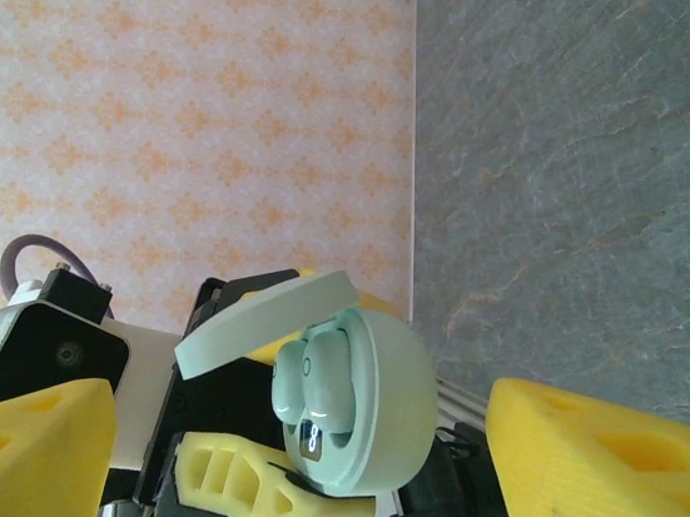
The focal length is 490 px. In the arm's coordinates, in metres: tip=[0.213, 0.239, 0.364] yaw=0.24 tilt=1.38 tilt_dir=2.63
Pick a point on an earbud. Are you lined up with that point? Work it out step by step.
Earbud: pixel (328, 394)
Going straight down, the gripper lands at: (350, 399)
Offset right in the image: about -0.003 m
Offset up in the image: about 0.000 m
Image right, in the arm's axes = (cos(yaw), sin(yaw)) = (cos(0.24), sin(0.24)) = (0.971, 0.238)
Image up, in the arm's axes = (-sin(yaw), cos(yaw)) = (-0.238, 0.971)
Move = offset right * image right + offset up * image up = -0.003 * (0.971, 0.238) + 0.000 * (-0.238, 0.971) = (-0.003, -0.001) m
Goal = tip + move = (0.213, 0.239) + (-0.003, -0.001) = (0.210, 0.238) m
Length of the move = sqrt((-0.003)^2 + (-0.001)^2) = 0.003 m
Lined up (within 0.02 m)? 0.003 < 0.02, so yes
